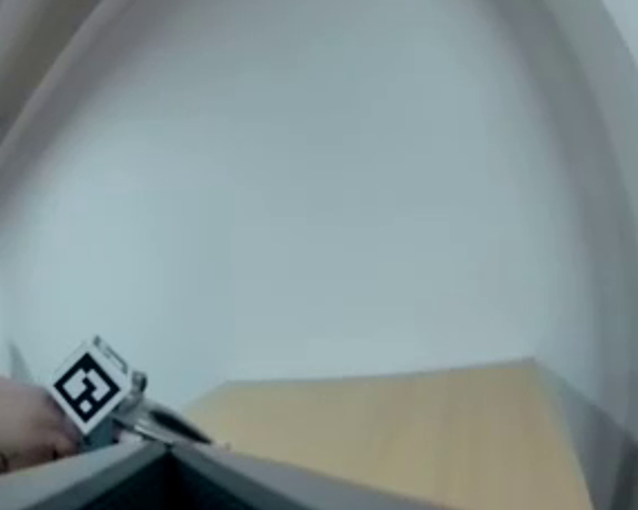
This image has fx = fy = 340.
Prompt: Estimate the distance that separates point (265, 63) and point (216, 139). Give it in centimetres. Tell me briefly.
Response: Straight line: 30.6 centimetres.

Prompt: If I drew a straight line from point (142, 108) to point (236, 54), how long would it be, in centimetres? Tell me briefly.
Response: Best guess: 49.9 centimetres.

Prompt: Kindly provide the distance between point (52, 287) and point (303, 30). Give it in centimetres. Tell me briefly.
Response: Approximately 194.9 centimetres.

